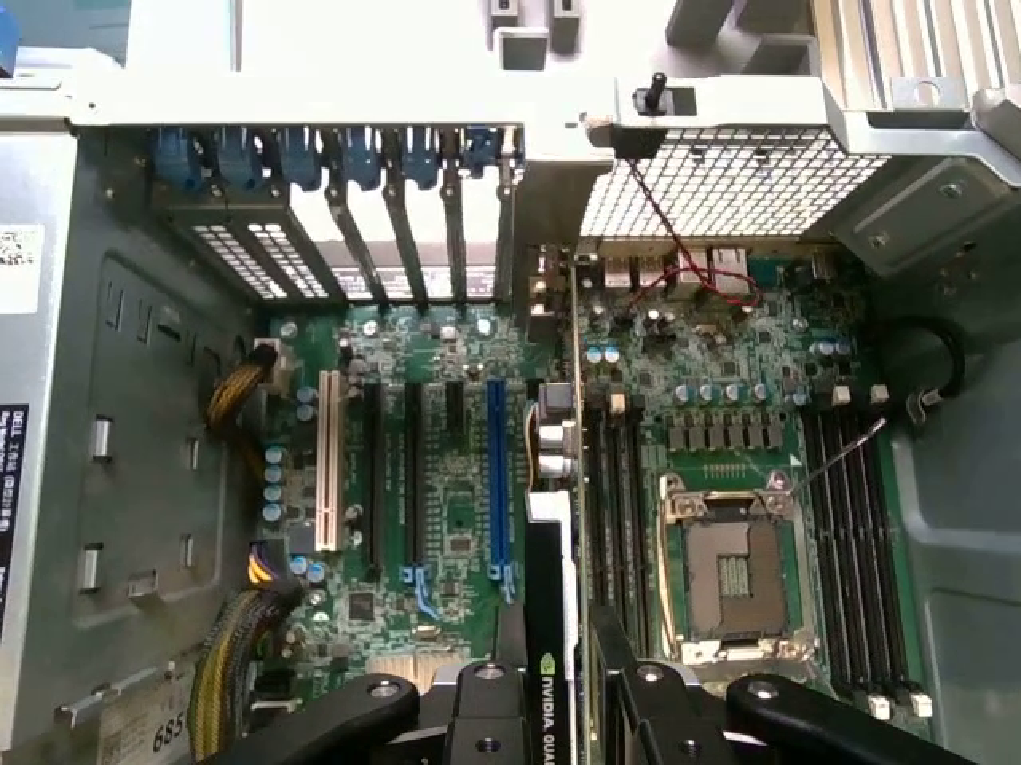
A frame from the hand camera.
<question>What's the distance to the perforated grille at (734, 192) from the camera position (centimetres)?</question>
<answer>26 centimetres</answer>
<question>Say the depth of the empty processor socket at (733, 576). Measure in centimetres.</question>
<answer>31 centimetres</answer>
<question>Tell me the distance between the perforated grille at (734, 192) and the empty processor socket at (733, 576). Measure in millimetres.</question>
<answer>183 millimetres</answer>
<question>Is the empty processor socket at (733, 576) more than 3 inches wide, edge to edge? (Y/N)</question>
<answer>N</answer>
